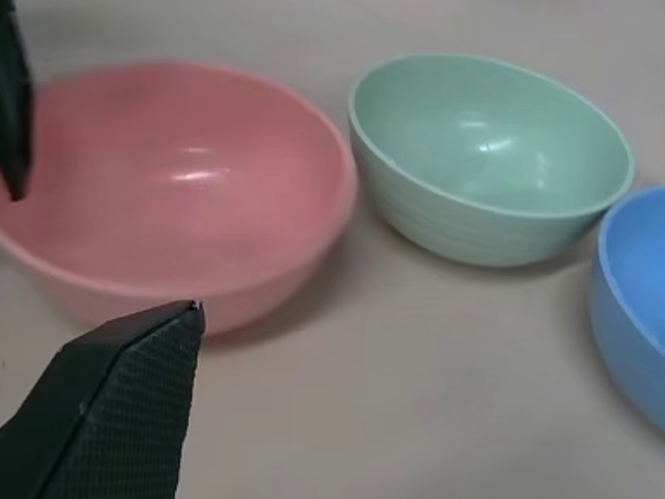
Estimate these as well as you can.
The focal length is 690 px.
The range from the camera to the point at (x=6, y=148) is 24.2 centimeters.
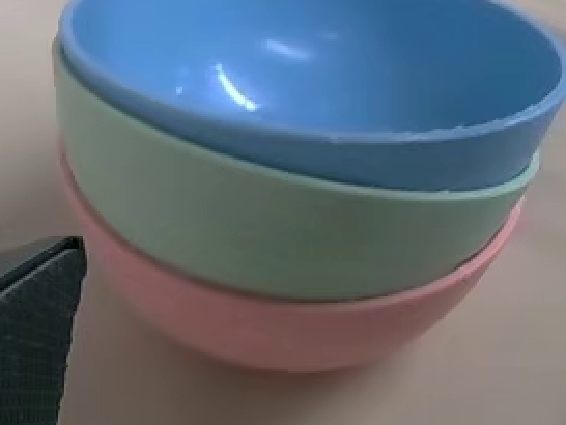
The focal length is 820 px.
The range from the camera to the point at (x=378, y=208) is 17.0 centimeters.
